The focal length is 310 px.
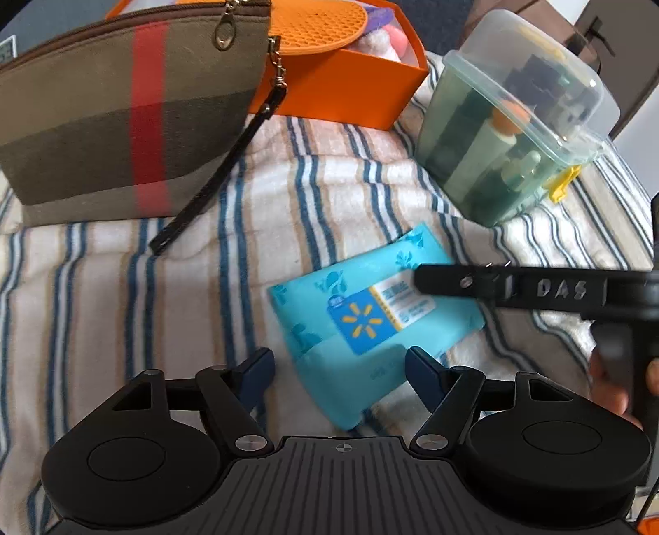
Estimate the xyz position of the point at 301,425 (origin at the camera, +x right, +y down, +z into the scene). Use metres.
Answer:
(-0.020, 0.074, 0.144)

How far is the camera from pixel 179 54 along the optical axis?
10.2 centimetres

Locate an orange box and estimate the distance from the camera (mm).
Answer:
(354, 82), 220 mm

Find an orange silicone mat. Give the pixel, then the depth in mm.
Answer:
[317,24], 183 mm

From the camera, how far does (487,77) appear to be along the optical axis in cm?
17.7

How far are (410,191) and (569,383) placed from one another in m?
0.20

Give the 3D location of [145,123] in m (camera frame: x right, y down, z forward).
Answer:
(-0.100, -0.081, 0.120)

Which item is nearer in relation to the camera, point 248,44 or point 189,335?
point 248,44

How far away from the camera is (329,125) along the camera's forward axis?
26.2cm

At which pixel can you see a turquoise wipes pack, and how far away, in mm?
[363, 317], 170 mm

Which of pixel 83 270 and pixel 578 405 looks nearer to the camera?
pixel 578 405

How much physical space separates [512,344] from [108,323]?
0.884 feet

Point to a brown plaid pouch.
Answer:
(123, 115)

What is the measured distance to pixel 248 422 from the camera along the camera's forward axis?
6.9 cm

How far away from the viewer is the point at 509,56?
164mm

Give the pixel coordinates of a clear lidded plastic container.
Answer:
[514,123]

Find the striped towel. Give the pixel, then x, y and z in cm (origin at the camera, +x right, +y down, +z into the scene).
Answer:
[123,296], at (-12.6, 1.0, 14.7)

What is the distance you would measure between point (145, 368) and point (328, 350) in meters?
0.10

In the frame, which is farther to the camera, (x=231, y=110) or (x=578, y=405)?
(x=231, y=110)

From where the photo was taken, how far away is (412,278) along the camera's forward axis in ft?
0.63

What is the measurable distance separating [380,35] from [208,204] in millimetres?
210

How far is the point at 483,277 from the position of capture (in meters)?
0.15

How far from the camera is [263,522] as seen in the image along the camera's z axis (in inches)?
1.50
